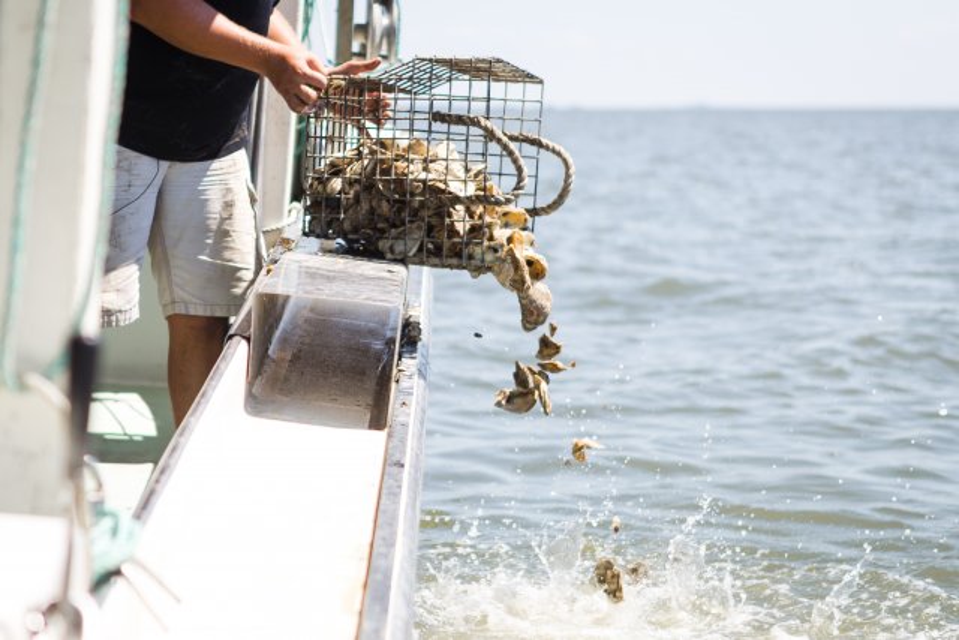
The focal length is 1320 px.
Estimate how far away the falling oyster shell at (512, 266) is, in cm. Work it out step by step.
Opposite edges: (503, 251), (529, 289)
Actual size ≈ 13.0 cm
Size in the image = √((529 − 503)² + (289 − 251)²) = 46 px
Distance = focal length × actual size / size in the image = 1320 × 13.0 / 46 = 373.0 cm
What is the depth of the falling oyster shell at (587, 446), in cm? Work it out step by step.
Opposite edges: (571, 446), (602, 446)
Actual size ≈ 9.5 cm
Size in the image = 602 − 571 = 31 px
Distance = focal length × actual size / size in the image = 1320 × 9.5 / 31 = 404.5 cm
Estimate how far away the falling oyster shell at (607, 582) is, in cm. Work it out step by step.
Opposite edges: (596, 563), (623, 597)
Actual size ≈ 15.7 cm
Size in the image = √((623 − 596)² + (597 − 563)²) = 43 px
Distance = focal length × actual size / size in the image = 1320 × 15.7 / 43 = 482.0 cm
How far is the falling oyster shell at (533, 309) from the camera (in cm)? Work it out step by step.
Opposite edges: (534, 282), (534, 330)
Actual size ≈ 13.8 cm
Size in the image = 330 − 282 = 48 px
Distance = focal length × actual size / size in the image = 1320 × 13.8 / 48 = 379.5 cm
